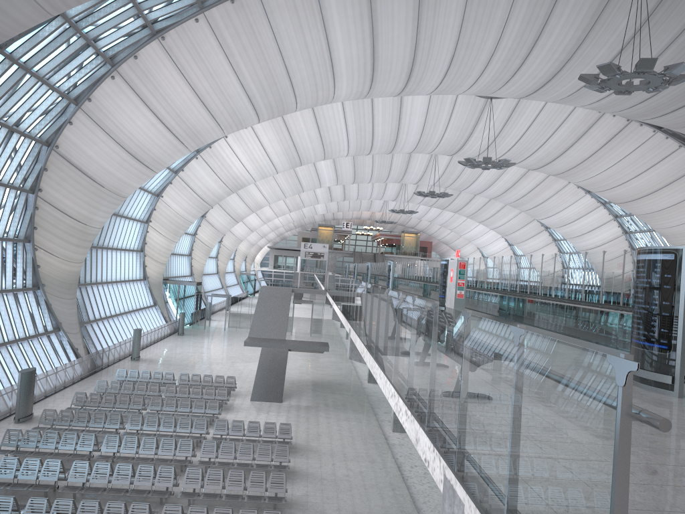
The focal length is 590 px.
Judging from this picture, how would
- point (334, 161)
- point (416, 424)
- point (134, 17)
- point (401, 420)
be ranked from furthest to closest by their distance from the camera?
point (334, 161)
point (134, 17)
point (401, 420)
point (416, 424)

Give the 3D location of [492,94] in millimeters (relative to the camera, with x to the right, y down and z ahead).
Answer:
(8873, -9585, 35051)

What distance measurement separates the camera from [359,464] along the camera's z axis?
62.9ft

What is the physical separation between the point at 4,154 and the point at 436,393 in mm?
23978

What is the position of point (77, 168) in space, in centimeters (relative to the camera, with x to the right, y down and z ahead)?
(-1219, -405, 2733)

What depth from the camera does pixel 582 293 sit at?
617 inches

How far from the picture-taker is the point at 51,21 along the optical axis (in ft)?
65.0

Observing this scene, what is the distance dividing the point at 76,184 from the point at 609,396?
2935 cm

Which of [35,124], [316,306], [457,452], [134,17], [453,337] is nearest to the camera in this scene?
[457,452]

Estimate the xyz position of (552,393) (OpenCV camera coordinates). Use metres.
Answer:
(0.87, 0.57, 2.47)

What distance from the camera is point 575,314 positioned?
41.7 ft

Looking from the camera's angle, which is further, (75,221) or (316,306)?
(316,306)

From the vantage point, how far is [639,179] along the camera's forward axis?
47.7 m

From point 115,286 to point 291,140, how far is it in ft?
54.7

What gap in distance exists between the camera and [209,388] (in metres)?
24.9

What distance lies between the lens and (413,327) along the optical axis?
5.75m

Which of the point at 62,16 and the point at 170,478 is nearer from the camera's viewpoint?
the point at 170,478

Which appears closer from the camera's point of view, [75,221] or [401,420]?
[401,420]

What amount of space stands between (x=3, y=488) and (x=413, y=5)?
22.8m

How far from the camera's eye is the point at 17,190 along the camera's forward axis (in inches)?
992

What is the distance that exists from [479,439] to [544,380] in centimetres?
99

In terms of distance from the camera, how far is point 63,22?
65.2 feet

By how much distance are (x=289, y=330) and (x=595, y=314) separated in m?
42.4
